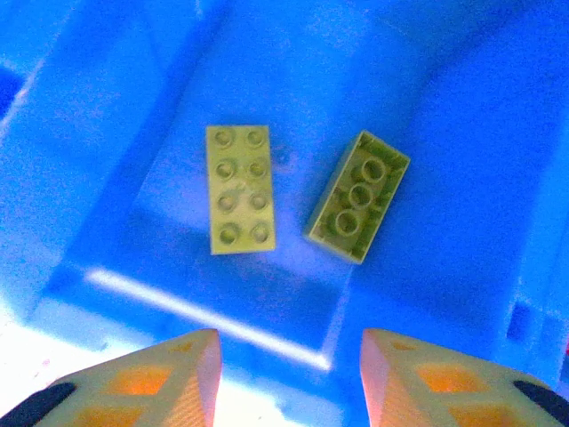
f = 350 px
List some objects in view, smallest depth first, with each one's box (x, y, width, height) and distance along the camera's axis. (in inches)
blue plastic bin: [0, 0, 569, 427]; 4.6 in
yellow toy brick: [206, 126, 70, 128]; 6.9 in
yellow toy brick: [304, 131, 106, 132]; 7.3 in

